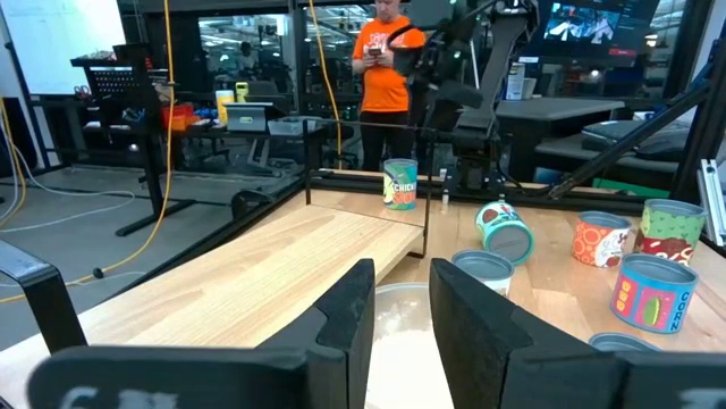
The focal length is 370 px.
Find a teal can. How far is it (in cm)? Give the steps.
Pixel: (399, 168)
Edge pixels: (400, 159), (400, 209)
Size in pixels = 209 - 159 = 50 px
Physical size ≈ 9.3 cm
Depth = focal length * physical size / size in pixels = 370 * 9.3 / 50 = 68.8 cm
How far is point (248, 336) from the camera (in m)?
0.294
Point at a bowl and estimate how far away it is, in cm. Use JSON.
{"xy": [406, 378], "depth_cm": 29.5}
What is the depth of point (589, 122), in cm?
108.9
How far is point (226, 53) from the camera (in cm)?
349.4
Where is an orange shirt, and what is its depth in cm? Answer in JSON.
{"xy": [387, 92], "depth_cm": 223.4}
